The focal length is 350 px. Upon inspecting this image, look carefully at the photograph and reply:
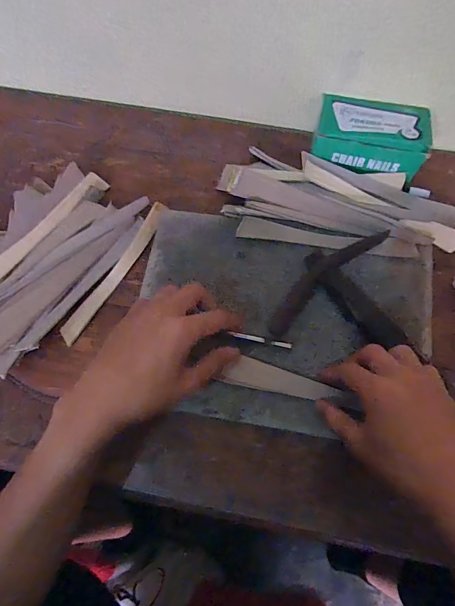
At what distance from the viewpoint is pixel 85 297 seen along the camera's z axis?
1.211 feet

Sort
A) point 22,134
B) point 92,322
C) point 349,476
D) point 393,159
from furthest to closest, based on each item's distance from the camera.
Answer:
point 22,134 > point 393,159 > point 92,322 > point 349,476

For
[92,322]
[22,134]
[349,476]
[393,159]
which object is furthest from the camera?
[22,134]

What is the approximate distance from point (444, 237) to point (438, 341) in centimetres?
11.1

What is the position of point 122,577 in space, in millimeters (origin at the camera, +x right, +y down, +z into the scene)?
(-166, 436, 519)

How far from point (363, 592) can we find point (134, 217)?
74.8cm

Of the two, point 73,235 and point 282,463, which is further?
point 73,235

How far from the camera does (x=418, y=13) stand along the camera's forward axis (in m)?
0.366

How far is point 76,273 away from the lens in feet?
1.211

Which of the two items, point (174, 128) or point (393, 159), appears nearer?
point (393, 159)

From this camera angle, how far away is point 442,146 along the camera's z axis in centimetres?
44.2

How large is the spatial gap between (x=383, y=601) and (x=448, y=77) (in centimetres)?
80.3

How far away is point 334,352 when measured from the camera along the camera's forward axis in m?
0.333

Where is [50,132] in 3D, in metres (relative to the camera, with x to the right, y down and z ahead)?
(-0.220, -0.209, 0.455)

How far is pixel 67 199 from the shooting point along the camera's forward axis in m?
0.395

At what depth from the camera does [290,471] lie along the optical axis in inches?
12.16

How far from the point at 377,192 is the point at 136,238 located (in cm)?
26.9

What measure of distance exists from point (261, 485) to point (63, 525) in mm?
168

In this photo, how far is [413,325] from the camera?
1.145ft

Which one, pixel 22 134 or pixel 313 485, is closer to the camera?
pixel 313 485

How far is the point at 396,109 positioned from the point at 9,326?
1.542ft

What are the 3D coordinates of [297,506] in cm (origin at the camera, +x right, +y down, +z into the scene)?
(6.3, 18.2, 30.0)

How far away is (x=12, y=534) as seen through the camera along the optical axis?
0.744 feet
